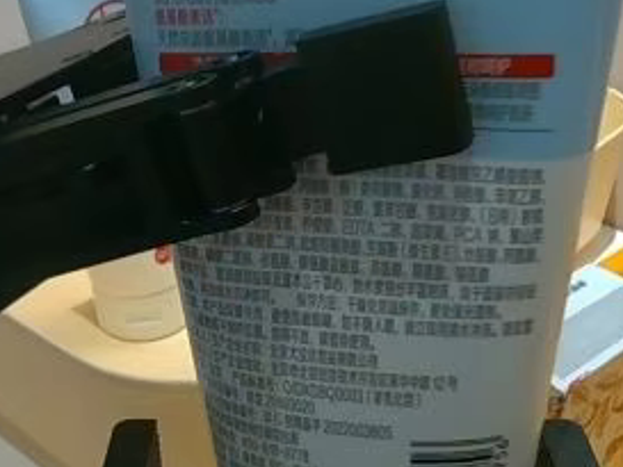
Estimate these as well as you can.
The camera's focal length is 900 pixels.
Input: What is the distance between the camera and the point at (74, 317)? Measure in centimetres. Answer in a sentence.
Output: The point at (74, 317) has a depth from the camera of 44.1 cm.
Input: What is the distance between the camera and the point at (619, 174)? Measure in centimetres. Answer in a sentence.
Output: The point at (619, 174) has a depth from the camera of 51.3 cm.
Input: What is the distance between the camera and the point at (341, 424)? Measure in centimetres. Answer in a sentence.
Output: The point at (341, 424) has a depth from the camera of 14.2 cm.
